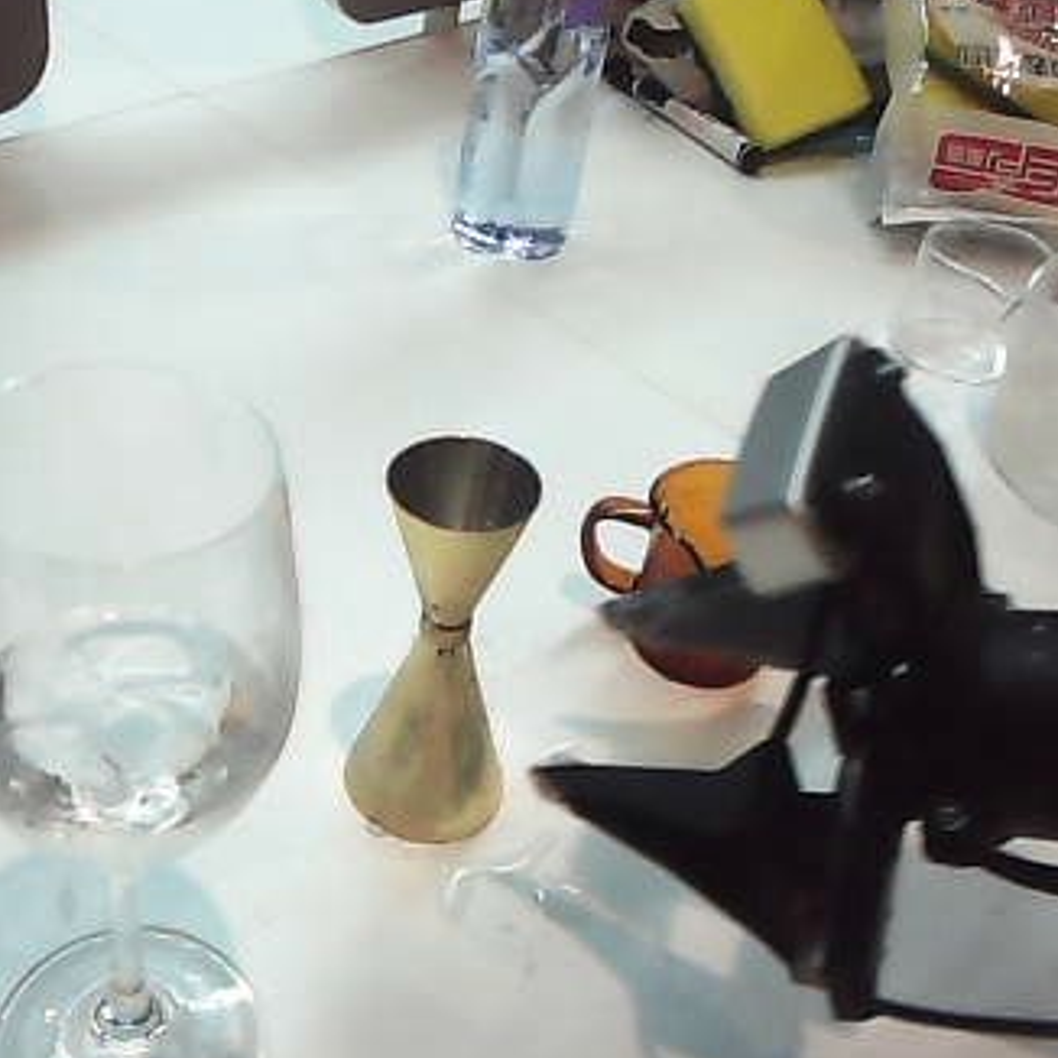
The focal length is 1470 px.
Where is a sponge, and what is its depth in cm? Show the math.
Pixel: (764, 30)
Endpoints: (718, 80), (830, 20)
Span in the image = sqrt((830 - 718)**2 + (80 - 20)**2) = 127 px
Real span ~ 7.3 cm
Depth = focal length * real span / span in the image = 1470 * 7.3 / 127 = 84.5 cm
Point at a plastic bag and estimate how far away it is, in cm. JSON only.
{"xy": [1001, 111], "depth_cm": 79.0}
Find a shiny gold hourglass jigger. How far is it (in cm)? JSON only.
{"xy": [423, 767], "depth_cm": 45.2}
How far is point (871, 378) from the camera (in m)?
0.341
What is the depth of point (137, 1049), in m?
0.397
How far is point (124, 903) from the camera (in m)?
0.372
